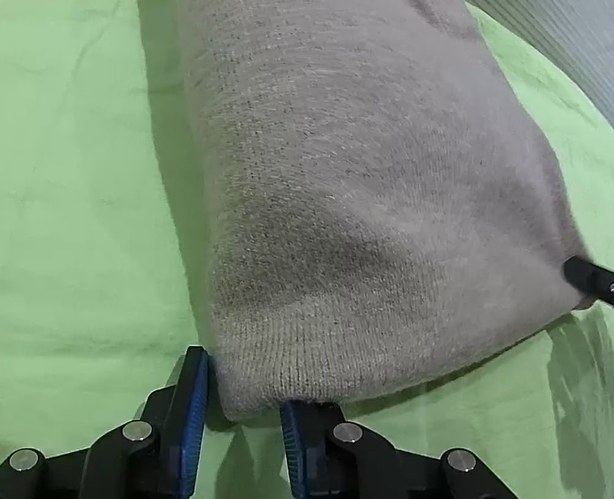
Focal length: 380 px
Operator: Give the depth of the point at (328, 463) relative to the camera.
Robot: 7.5cm
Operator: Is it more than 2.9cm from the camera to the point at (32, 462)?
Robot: yes
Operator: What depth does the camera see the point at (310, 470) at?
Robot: 7.3cm
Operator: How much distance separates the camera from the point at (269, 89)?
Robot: 11.7cm
